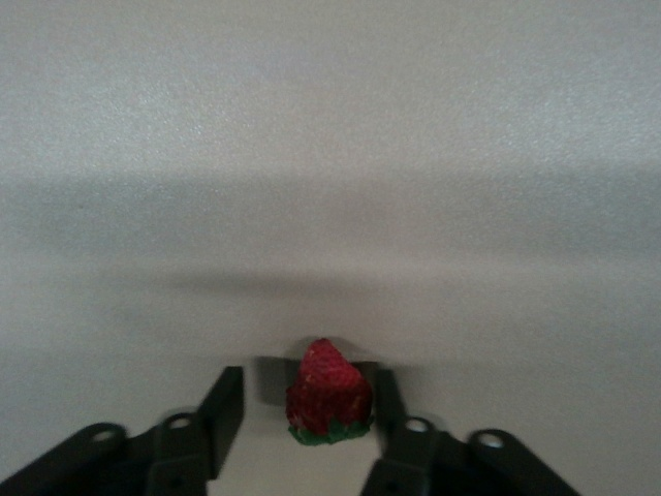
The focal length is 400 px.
Query: Determine the distance from pixel 70,24 to pixel 479,413.
A: 21 centimetres B: 40 centimetres
Result: A
Query: Camera distance of pixel 105,48?
A: 14 centimetres B: 25 centimetres
Result: A
Query: In this picture, how far from the camera is pixel 70,24?
A: 23 centimetres B: 9 centimetres C: 14 centimetres
Result: C
Query: Which is closest to the camera between pixel 479,413 and pixel 599,96?
A: pixel 599,96 B: pixel 479,413
Result: A
Query: What is the distance between the camera and pixel 304,395?
A: 14 centimetres B: 6 centimetres
Result: A
Query: How far into the scene is pixel 349,368, counting from the camera?
A: 9 centimetres B: 14 centimetres
Result: B
Query: quick q: pixel 63,30 under 32 centimetres from the cam?
A: Yes B: No
Result: A
